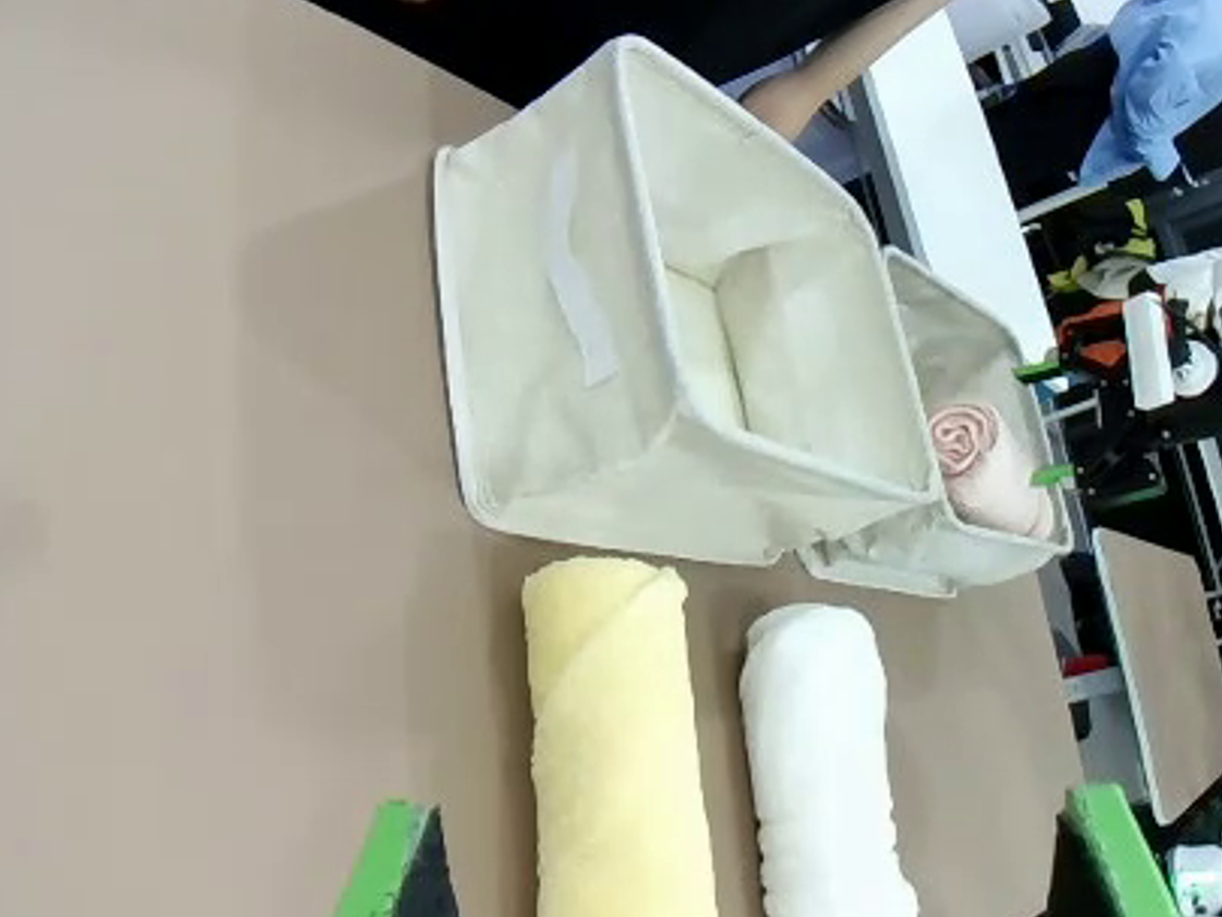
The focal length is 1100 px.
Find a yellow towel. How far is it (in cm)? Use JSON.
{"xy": [601, 788], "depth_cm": 45.4}
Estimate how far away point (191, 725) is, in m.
0.35
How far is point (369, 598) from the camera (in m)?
0.45
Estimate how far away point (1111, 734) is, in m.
2.06
